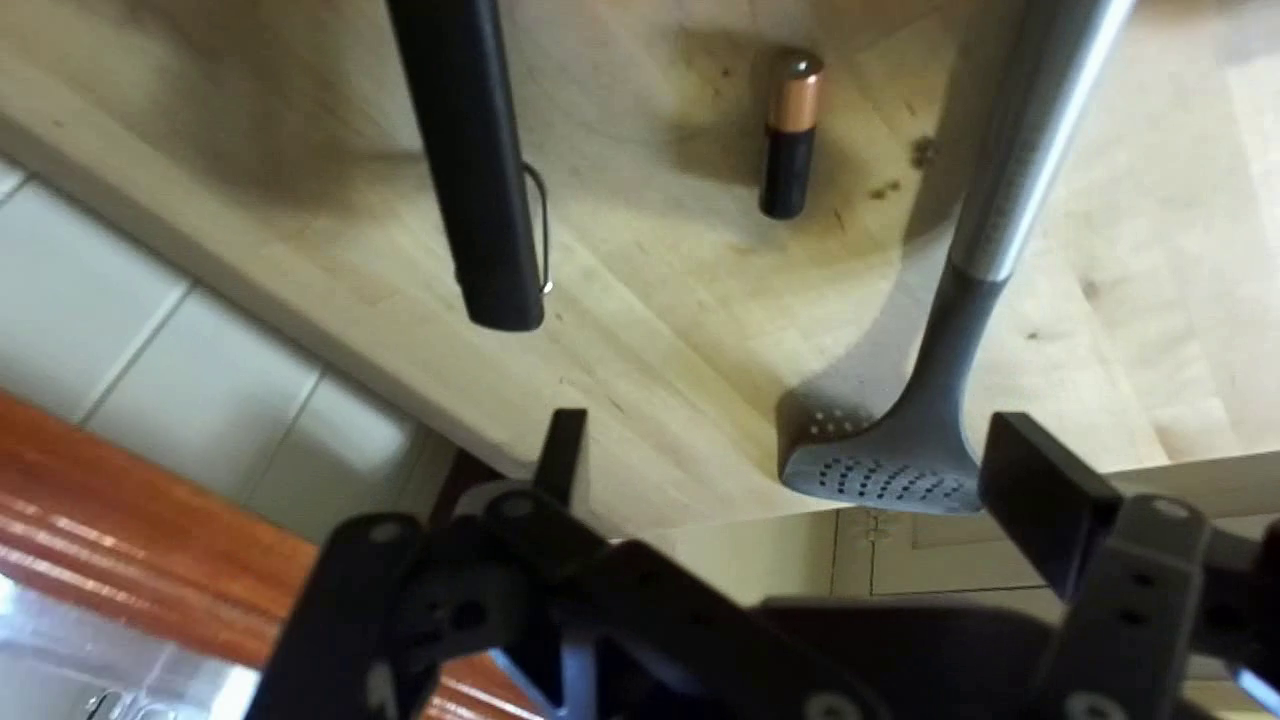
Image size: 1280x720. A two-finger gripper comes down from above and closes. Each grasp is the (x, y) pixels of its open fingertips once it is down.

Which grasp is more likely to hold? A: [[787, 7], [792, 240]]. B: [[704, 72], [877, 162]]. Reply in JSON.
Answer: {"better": "A", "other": "slips"}

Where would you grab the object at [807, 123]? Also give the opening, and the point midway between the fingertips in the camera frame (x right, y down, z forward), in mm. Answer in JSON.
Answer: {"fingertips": [[728, 136], [854, 144]], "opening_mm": 36, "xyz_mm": [42, -64, 209]}

